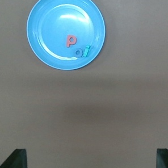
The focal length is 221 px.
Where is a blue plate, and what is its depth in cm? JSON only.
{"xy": [50, 17], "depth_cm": 56.5}
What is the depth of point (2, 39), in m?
0.580
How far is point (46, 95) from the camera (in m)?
0.604
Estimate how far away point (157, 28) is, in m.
0.580
